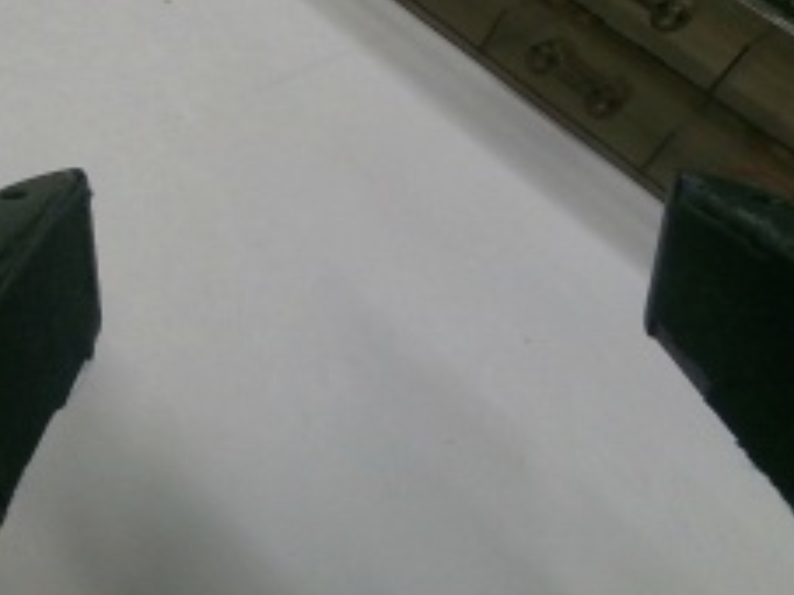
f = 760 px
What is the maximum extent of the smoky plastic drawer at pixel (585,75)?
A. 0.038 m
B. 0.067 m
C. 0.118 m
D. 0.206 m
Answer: B.
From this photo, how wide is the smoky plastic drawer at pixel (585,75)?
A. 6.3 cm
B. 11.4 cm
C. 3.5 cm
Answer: C.
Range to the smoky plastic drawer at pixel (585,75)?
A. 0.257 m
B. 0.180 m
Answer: A.
